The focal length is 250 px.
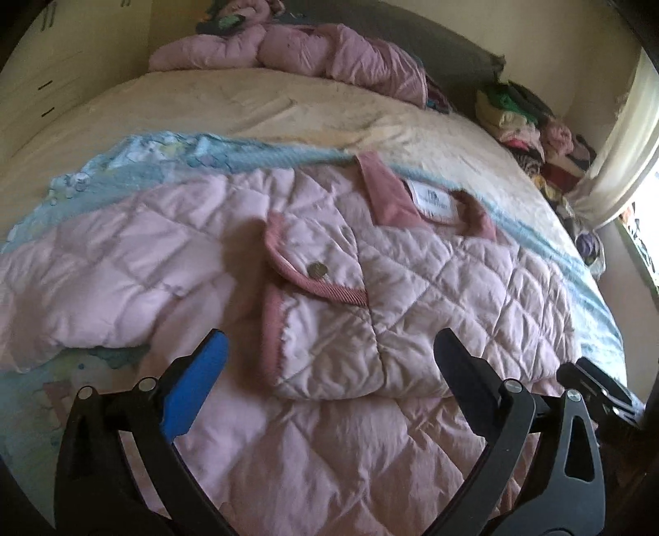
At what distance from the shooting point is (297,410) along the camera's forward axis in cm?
13.9

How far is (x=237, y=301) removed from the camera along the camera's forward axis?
6.78 inches

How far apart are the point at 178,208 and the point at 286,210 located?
10.6 cm

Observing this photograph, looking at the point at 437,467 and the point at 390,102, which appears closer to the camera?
the point at 437,467

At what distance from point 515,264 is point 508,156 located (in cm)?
112.3

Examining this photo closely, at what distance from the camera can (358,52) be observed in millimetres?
799

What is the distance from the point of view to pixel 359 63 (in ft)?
2.73

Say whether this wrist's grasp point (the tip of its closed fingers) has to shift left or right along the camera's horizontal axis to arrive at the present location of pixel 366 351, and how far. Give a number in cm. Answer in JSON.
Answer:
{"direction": "right", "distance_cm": 2.4}

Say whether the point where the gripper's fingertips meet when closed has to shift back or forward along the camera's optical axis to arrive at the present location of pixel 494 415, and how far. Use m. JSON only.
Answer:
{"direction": "back", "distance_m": 0.075}

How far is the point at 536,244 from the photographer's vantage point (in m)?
0.41

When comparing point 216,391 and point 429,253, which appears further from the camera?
point 429,253

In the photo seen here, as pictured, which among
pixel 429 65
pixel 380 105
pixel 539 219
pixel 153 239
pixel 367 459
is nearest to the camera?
pixel 367 459

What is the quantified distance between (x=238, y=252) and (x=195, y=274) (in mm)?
41

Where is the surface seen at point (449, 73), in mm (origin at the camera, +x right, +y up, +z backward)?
(826, 1293, -1235)

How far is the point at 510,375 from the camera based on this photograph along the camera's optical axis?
163 millimetres

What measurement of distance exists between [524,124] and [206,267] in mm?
1748

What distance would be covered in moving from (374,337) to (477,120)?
1.97 metres

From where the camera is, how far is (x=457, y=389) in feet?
0.27

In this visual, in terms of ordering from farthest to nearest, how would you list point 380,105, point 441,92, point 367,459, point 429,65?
point 429,65
point 441,92
point 380,105
point 367,459

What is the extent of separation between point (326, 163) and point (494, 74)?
1911 mm

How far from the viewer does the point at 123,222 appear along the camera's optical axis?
170 mm

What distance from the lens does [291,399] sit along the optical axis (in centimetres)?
14.4

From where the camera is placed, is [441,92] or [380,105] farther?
[441,92]

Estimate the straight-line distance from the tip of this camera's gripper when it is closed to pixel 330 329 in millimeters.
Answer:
35

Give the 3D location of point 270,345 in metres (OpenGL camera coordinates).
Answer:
(-0.035, -0.049, -0.142)

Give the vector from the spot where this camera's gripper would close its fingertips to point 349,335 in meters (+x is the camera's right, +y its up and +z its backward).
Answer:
(0.014, -0.013, -0.030)

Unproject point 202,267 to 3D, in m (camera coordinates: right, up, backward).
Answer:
(-0.095, -0.004, -0.174)
